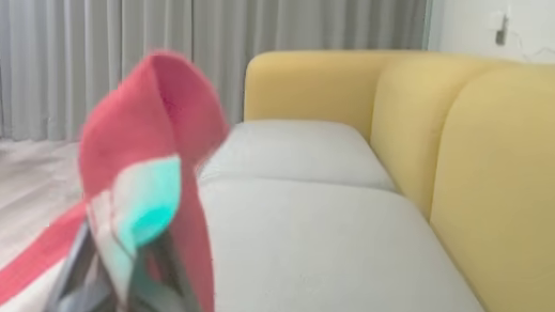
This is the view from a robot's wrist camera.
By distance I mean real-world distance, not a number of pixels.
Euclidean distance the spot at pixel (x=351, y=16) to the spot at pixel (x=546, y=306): 3.0 m
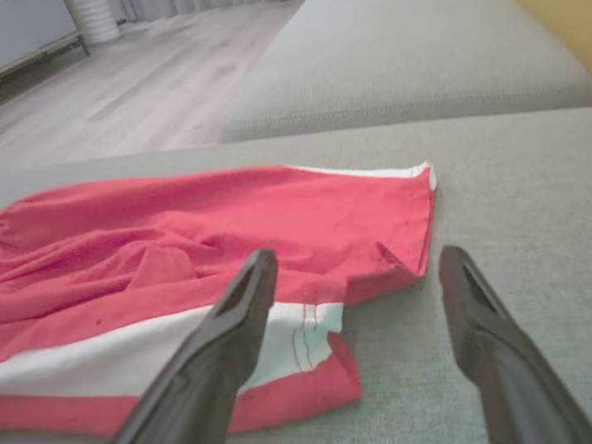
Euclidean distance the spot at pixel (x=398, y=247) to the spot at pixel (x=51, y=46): 3.0 m
